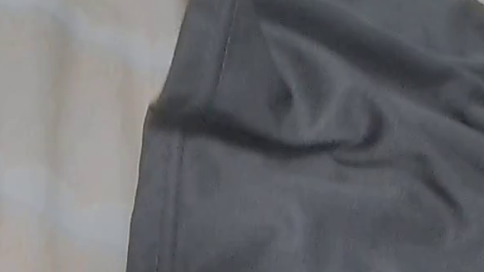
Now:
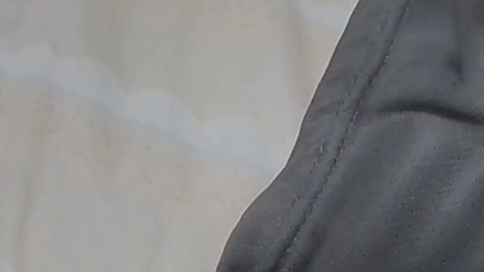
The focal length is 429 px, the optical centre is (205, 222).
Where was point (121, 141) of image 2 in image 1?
out of view
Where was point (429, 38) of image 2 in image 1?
[182, 62]
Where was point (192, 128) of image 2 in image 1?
out of view
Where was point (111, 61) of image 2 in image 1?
out of view
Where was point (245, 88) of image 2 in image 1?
out of view
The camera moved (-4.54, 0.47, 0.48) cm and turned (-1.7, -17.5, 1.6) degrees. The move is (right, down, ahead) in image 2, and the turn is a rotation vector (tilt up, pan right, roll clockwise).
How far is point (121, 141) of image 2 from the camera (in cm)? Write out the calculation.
Match in image 1: out of view, so can't triangulate
Estimated depth ≈ 14.3 cm
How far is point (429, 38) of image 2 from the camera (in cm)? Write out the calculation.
Match in image 1: (182, 62)
Lens distortion: too large to triangulate
Estimated depth ≈ 13.4 cm
